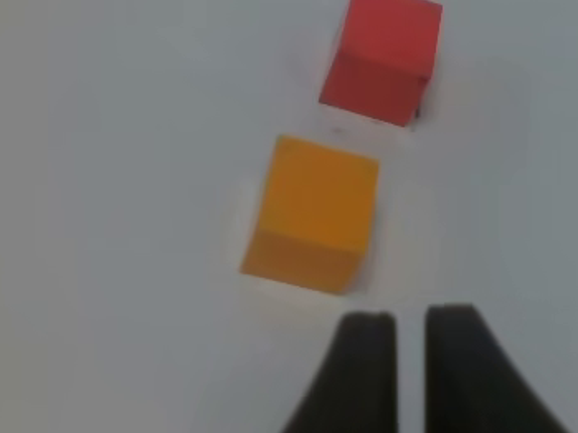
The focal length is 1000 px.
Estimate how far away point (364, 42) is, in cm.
40.2
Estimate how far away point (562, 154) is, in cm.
45.1
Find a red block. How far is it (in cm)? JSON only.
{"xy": [382, 71], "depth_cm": 40.5}
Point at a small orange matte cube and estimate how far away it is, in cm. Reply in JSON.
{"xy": [319, 197], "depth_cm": 35.7}
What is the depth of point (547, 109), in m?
0.46
